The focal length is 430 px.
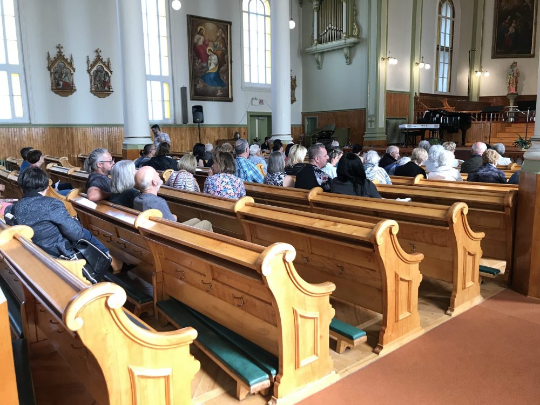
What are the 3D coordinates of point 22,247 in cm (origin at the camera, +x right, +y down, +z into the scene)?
(-122, 22, 212)

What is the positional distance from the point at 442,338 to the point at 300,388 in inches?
42.3

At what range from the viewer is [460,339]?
8.66ft

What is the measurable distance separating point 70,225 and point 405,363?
2193 millimetres

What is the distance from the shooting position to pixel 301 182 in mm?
4418

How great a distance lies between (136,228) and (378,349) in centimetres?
166

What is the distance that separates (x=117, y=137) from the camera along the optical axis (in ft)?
44.7

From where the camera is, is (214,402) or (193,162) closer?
(214,402)

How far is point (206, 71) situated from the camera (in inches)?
586

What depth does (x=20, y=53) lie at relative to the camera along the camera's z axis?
11.7m

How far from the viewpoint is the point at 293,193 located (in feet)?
13.0

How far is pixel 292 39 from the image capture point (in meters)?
16.8

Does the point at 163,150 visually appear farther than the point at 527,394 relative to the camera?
Yes

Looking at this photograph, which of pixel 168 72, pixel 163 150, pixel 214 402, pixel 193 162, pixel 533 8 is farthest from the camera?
pixel 533 8

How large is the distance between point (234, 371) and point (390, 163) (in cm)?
531

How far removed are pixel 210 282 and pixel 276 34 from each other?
10181 millimetres

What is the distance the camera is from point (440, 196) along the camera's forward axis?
3.68 meters

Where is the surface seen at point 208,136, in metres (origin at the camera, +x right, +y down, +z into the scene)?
(-2.20, -2.36, 15.34)

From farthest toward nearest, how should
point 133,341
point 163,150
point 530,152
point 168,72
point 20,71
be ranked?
point 168,72
point 20,71
point 163,150
point 530,152
point 133,341

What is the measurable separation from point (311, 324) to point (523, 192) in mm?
2222

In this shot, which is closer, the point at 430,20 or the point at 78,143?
the point at 78,143

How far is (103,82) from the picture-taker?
13.0 m

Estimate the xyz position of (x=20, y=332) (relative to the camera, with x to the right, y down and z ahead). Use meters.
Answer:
(-1.41, 0.74, 2.41)
